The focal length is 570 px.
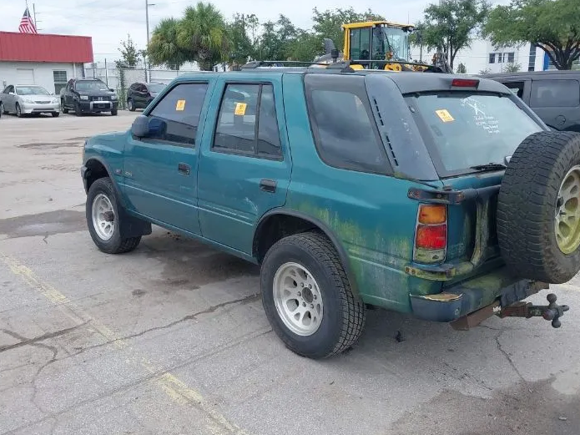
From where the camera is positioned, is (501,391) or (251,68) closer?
(501,391)

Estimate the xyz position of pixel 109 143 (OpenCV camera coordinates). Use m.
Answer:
(-1.76, -0.72, 5.57)

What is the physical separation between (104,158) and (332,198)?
308 cm

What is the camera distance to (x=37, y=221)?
7424 millimetres

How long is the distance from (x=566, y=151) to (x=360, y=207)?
3.71 ft

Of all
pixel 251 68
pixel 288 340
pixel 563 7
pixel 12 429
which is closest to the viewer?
pixel 12 429

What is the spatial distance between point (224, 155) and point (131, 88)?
28208 millimetres

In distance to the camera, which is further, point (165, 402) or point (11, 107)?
point (11, 107)

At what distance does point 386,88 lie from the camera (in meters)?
3.33

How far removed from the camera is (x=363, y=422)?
313 cm

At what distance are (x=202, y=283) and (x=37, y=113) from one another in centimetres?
2448

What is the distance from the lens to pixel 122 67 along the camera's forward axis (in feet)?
123

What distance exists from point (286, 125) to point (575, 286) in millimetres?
3150

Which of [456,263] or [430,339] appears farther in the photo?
[430,339]

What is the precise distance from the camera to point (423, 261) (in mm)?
3032

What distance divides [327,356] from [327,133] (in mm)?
1414

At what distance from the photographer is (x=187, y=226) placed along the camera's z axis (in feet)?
15.5

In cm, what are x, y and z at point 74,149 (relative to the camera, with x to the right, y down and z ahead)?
(-561, -178, 1488)

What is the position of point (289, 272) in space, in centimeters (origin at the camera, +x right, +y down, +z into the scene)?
(-1, 36, 380)

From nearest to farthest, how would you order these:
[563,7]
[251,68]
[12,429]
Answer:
[12,429]
[251,68]
[563,7]

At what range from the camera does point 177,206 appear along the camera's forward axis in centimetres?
472

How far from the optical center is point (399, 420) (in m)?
3.16

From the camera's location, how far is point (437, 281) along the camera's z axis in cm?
307
